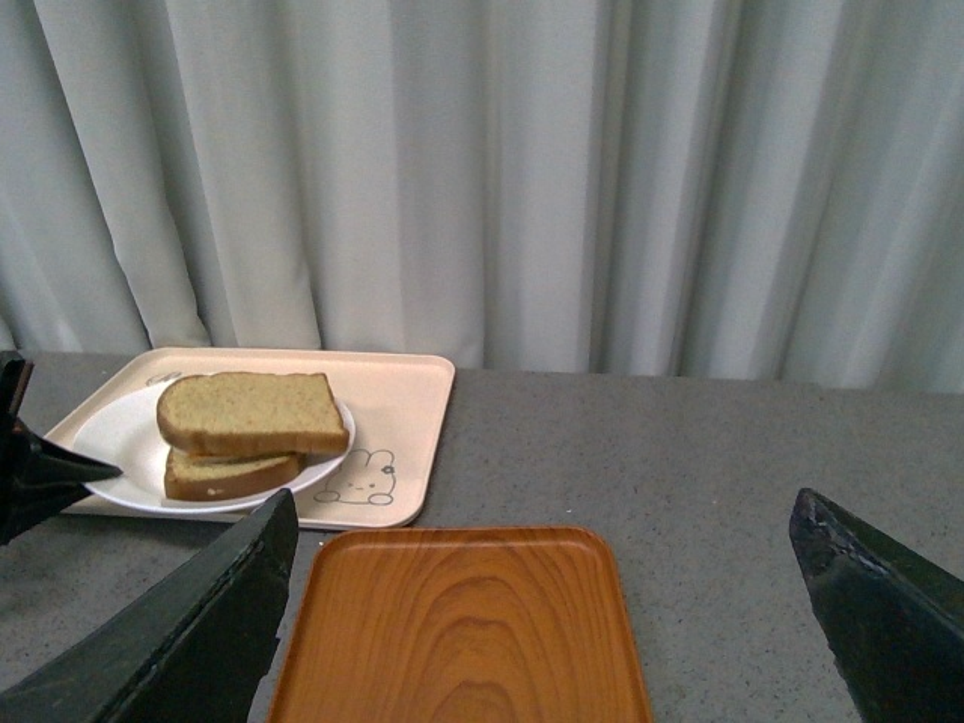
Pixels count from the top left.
Operator: how far is the orange tray @ (493, 625) in front of gripper along the direction its pointing
Answer in millimetres.
Robot: 183 millimetres.
Operator: what's the in-plane offset to the orange tray @ (493, 625) from the tool tip's line
Answer in millimetres.
Robot: 2 millimetres left, 278 millimetres down.
